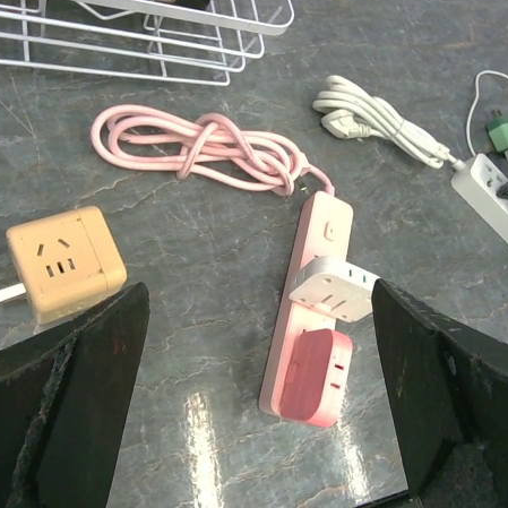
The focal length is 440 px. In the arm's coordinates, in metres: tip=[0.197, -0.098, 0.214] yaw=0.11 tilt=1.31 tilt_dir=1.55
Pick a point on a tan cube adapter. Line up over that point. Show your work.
Tan cube adapter: at (66, 256)
Spot straight below the gripper: (140, 363)
Error right in the picture: about -0.061 m
Error up in the picture: about 0.054 m
Picture right, in the arm's axes = (cos(yaw), sin(yaw)) = (cos(0.11), sin(0.11)) = (0.994, 0.110)
Picture up, in the arm's axes = (-sin(yaw), cos(yaw)) = (-0.110, 0.994)
Move = error right * picture right + error up * picture up = -0.061 * (0.994, 0.110) + 0.054 * (-0.110, 0.994) = (-0.067, 0.047) m
Target = tip + move = (0.197, -0.098) + (-0.067, 0.047) = (0.130, -0.051) m
Length of the move = sqrt((-0.067)^2 + 0.047^2) = 0.082 m
Lined up to begin with (within 0.02 m)? 0.082 >= 0.02, so no
